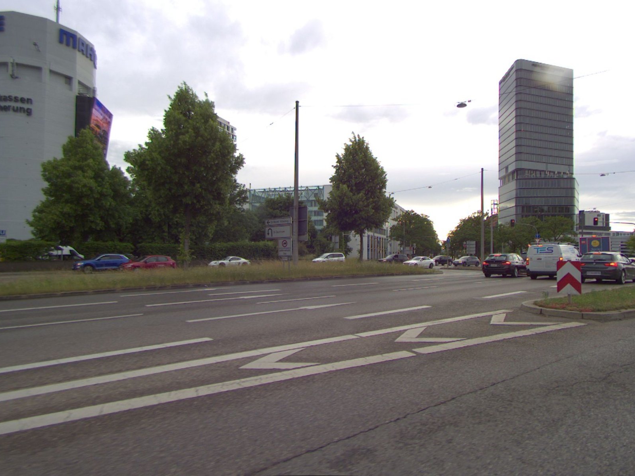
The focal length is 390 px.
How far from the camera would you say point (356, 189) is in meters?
30.1

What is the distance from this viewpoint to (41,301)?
11.3 metres

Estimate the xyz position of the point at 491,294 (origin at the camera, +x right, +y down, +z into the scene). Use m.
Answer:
(5.17, 1.61, 11.63)

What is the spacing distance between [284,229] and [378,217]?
904 cm

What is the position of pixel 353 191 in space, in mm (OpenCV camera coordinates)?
(2574, -3177, 27921)

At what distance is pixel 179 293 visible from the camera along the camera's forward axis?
1293 centimetres

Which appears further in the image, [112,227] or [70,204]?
[112,227]

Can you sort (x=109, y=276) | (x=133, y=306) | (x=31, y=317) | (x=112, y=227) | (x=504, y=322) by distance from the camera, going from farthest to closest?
(x=112, y=227)
(x=109, y=276)
(x=133, y=306)
(x=31, y=317)
(x=504, y=322)

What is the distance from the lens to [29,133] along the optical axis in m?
56.3

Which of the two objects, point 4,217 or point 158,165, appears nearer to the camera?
point 158,165

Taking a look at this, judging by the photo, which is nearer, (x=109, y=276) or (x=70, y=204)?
(x=109, y=276)

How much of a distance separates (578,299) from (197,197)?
17621 mm

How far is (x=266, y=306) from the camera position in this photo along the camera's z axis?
9481 mm

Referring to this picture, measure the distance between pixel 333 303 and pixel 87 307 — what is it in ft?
20.8

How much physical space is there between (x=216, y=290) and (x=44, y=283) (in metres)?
6.77

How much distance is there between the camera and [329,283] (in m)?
16.0

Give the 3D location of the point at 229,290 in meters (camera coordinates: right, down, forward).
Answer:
(-3.10, 1.78, 13.71)

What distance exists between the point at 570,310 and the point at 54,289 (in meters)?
16.3

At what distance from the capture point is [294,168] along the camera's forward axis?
27284mm

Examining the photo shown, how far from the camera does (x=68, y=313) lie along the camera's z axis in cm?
909

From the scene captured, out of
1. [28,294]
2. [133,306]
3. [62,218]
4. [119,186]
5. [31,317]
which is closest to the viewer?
[31,317]

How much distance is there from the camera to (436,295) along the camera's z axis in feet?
37.6

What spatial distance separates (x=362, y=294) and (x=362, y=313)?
3.44m
